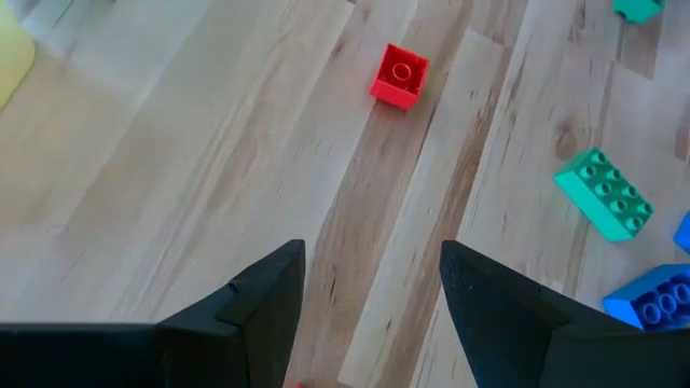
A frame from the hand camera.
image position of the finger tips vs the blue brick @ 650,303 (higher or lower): higher
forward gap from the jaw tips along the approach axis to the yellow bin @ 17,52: 4.6 in
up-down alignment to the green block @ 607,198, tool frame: down 1.2 in
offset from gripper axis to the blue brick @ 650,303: right 7.6 in, down 3.6 in
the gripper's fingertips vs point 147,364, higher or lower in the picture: higher
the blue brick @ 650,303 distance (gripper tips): 9.3 in
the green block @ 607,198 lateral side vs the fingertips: right
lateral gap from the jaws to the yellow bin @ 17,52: left 7.8 in
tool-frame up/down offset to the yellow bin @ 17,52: up 2.6 in
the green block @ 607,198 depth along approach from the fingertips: 5.4 in
